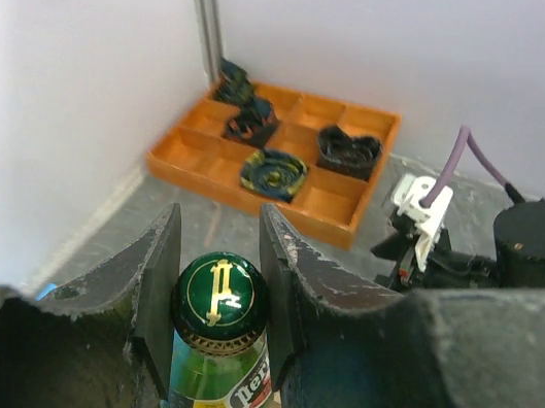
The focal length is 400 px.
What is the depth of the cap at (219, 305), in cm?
10.2
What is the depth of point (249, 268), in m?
0.088
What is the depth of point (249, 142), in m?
0.650
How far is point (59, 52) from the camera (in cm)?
48.6
